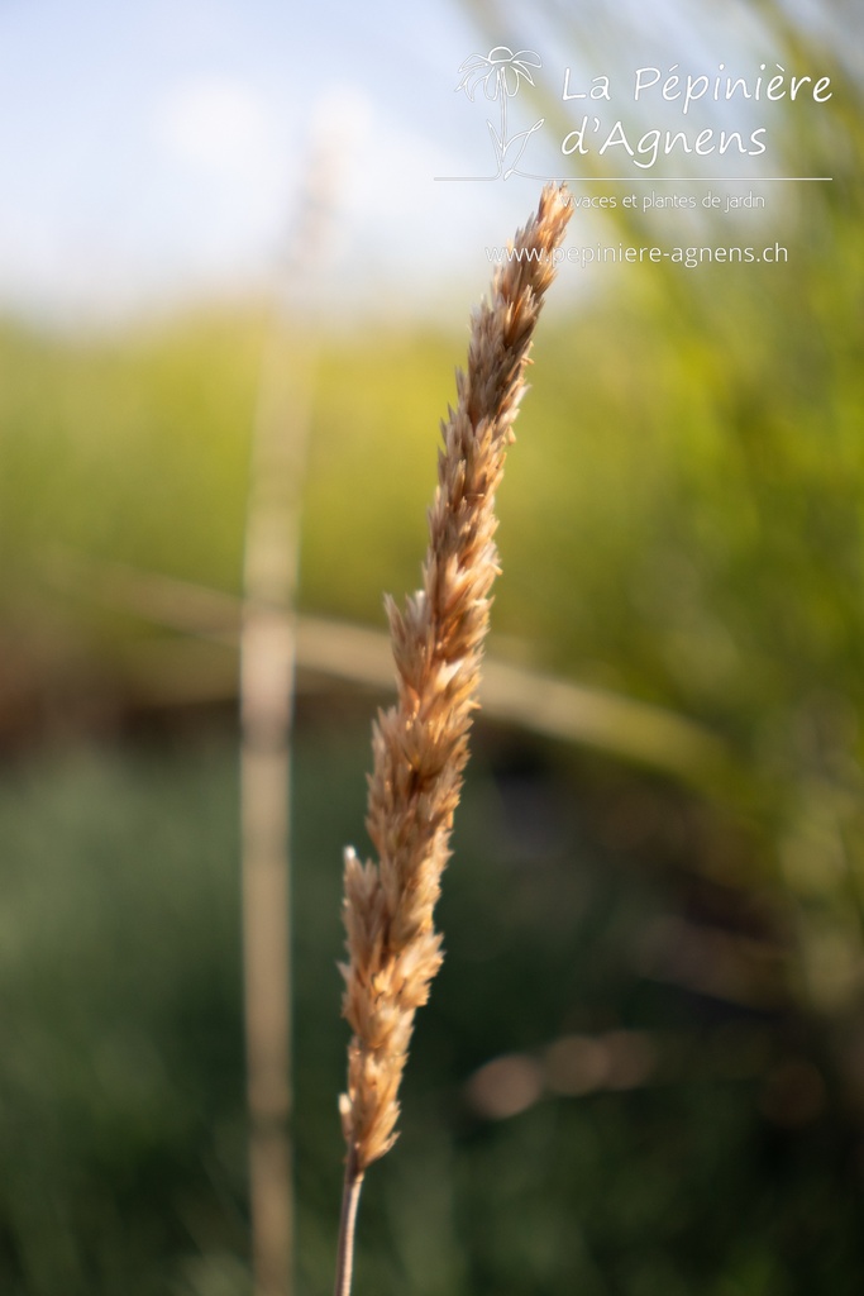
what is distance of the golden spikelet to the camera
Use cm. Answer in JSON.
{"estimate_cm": 14.5}

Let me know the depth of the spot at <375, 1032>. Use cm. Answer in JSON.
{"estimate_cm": 14.6}

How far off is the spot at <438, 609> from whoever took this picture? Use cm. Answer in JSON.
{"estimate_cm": 14.3}

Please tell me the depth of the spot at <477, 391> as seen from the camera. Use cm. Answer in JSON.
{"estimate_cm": 14.2}

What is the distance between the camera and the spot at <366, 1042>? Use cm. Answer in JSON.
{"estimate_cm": 14.7}

